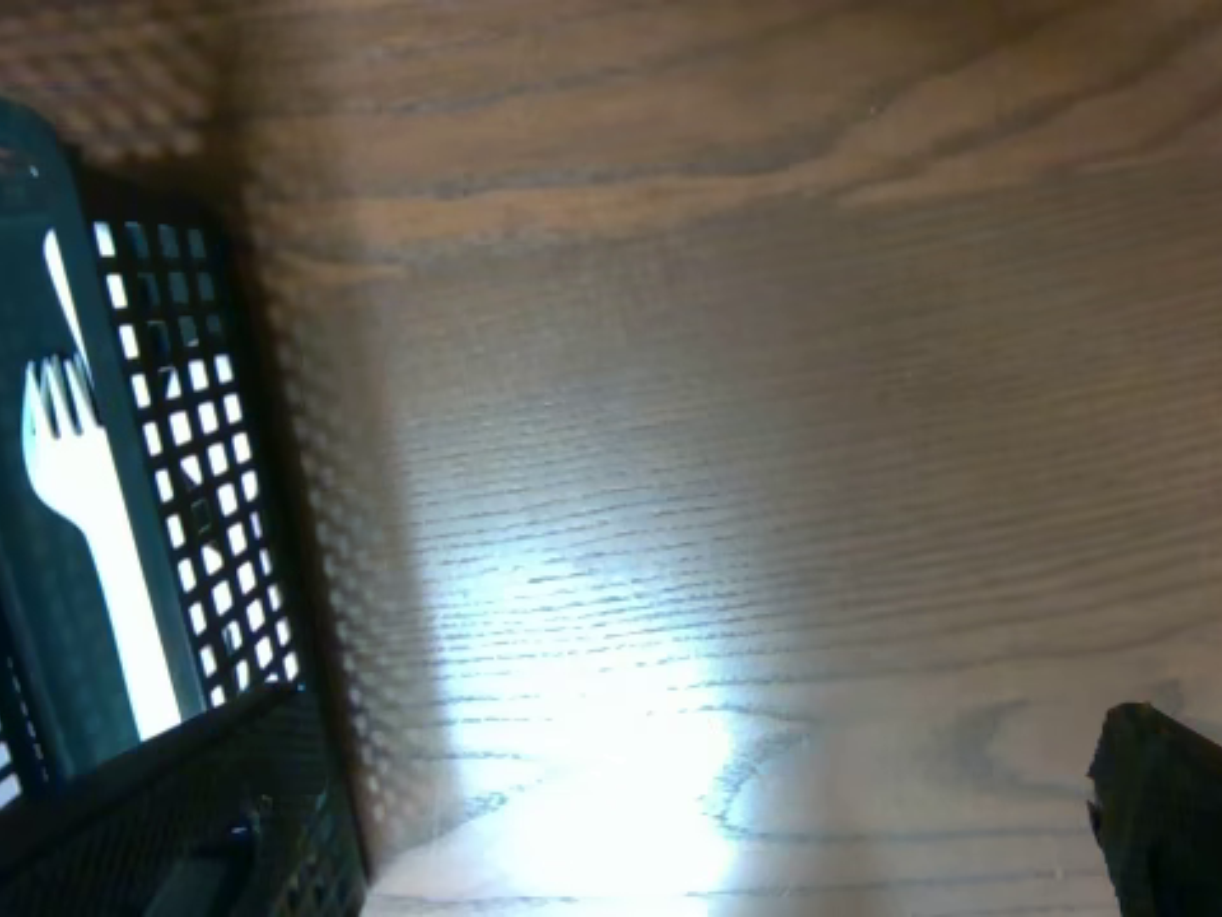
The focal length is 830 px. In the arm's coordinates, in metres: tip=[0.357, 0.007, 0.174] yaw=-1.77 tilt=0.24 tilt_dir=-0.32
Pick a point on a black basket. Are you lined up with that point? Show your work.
Black basket: pixel (14, 722)
Spot straight below the gripper: (686, 452)
Offset right in the picture ≈ -0.229 m
Offset up in the picture ≈ -0.091 m
Picture right, in the arm's axes = (cos(yaw), sin(yaw)) = (cos(-1.77), sin(-1.77)) = (-0.198, -0.980)
Picture up, in the arm's axes = (-sin(yaw), cos(yaw)) = (0.980, -0.198)
Move = offset right × picture right + offset up × picture up = -0.229 × (-0.198, -0.980) + (-0.091) × (0.980, -0.198) = (-0.044, 0.242) m
New position = tip + move = (0.357, 0.007) + (-0.044, 0.242) = (0.313, 0.249) m
Distance to move = √((-0.044)² + 0.242²) = 0.246 m
Lined up (within 0.02 m)? 0.246 ≥ 0.02, so no
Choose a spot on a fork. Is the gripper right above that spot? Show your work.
Fork: pixel (64, 436)
Spot straight below the gripper: (686, 452)
Offset right in the picture ≈ -0.198 m
Offset up in the picture ≈ 0.007 m
Picture right, in the arm's axes = (cos(yaw), sin(yaw)) = (cos(-1.77), sin(-1.77)) = (-0.198, -0.980)
Picture up, in the arm's axes = (-sin(yaw), cos(yaw)) = (0.980, -0.198)
Move = offset right × picture right + offset up × picture up = -0.198 × (-0.198, -0.980) + 0.007 × (0.980, -0.198) = (0.046, 0.193) m
New position = tip + move = (0.357, 0.007) + (0.046, 0.193) = (0.403, 0.200) m
Distance to move = √(0.046² + 0.193²) = 0.198 m
Lined up (within 0.02 m)? 0.198 ≥ 0.02, so no
